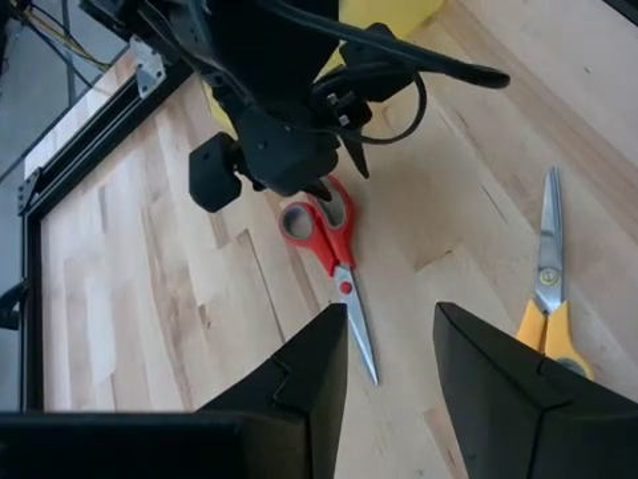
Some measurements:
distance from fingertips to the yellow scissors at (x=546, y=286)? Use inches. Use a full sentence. Right now, the yellow scissors at (x=546, y=286) is 8.3 inches from the gripper tips.
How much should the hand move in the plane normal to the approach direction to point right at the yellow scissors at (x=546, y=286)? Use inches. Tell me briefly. It's 4.6 inches right and 2.7 inches down.
